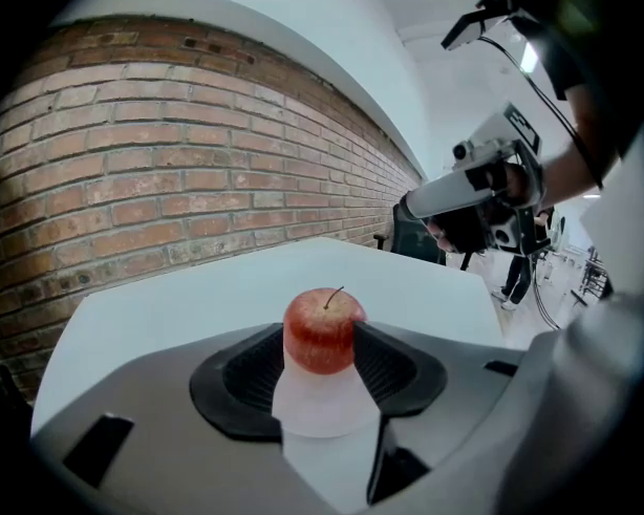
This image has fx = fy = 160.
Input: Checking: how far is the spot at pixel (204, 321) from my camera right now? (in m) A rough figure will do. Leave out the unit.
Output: 0.19
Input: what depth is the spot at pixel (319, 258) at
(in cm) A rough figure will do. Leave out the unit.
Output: 44
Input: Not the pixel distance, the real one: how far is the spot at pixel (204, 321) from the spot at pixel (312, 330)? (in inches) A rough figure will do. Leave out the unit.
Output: 7
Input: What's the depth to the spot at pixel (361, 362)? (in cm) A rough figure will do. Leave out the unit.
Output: 9
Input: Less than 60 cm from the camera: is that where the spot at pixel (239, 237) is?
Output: yes
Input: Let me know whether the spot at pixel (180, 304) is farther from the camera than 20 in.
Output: no
